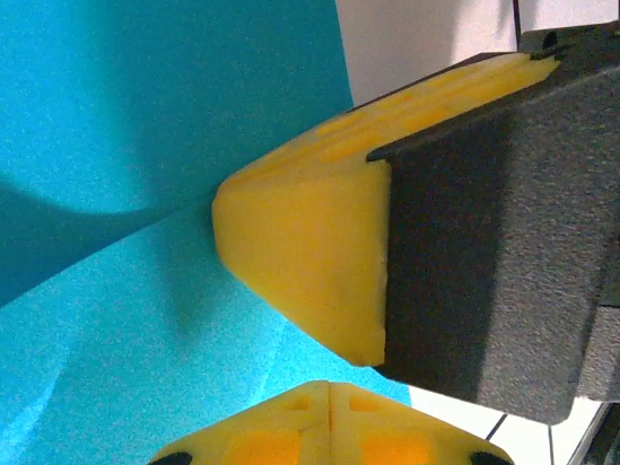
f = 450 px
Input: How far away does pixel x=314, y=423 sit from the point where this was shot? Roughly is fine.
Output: 7 centimetres
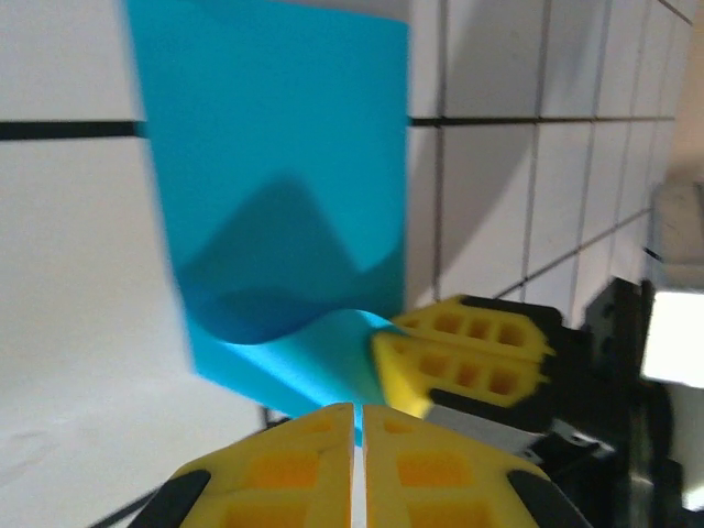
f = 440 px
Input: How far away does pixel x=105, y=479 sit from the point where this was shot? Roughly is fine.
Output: 11 centimetres
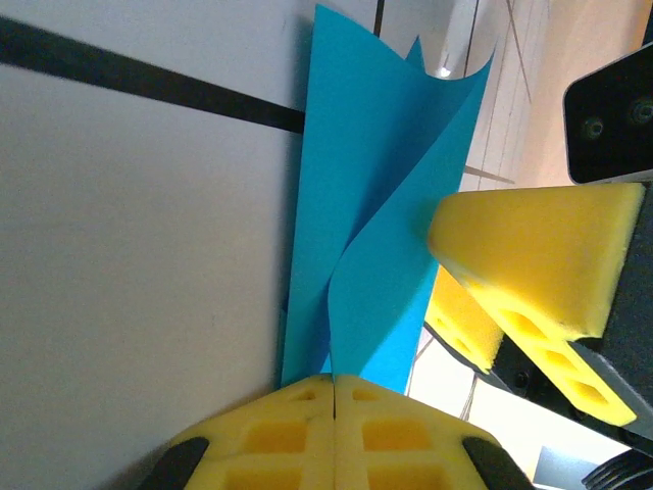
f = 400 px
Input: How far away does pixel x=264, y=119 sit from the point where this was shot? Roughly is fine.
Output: 7 centimetres
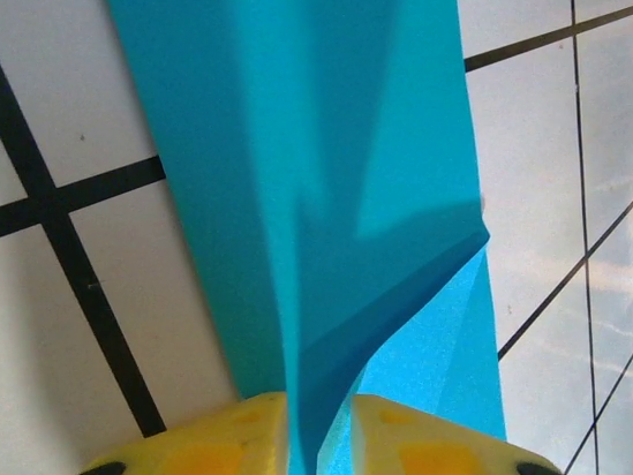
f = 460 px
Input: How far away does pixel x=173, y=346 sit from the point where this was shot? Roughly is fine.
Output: 8 centimetres
